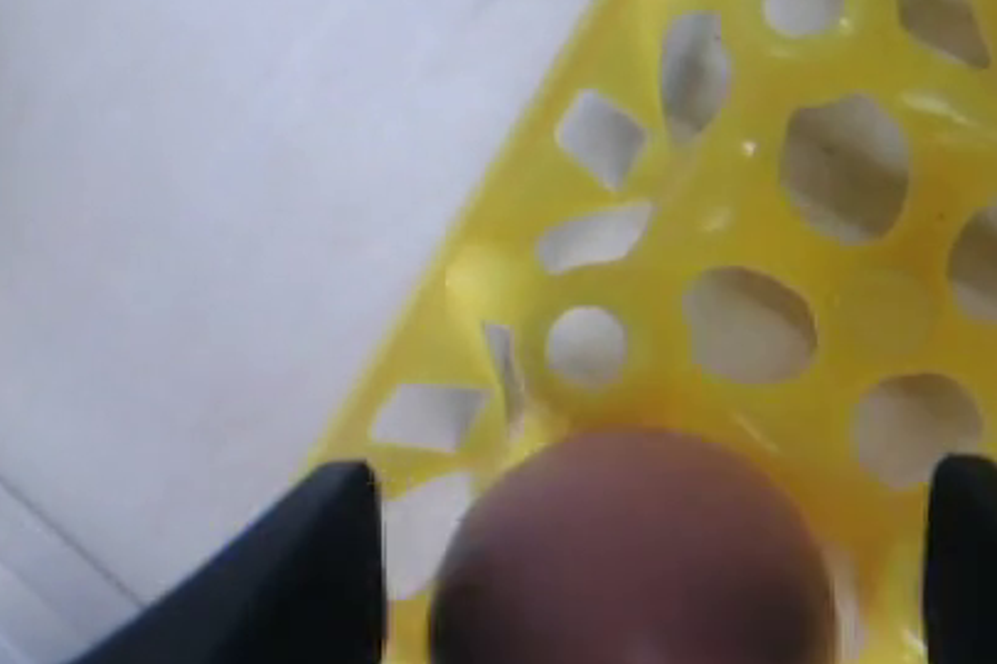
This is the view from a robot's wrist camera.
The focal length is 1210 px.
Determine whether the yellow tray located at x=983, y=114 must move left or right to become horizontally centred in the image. Left.
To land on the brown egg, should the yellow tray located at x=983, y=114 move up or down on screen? Down.
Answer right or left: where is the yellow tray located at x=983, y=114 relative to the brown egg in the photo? Right.
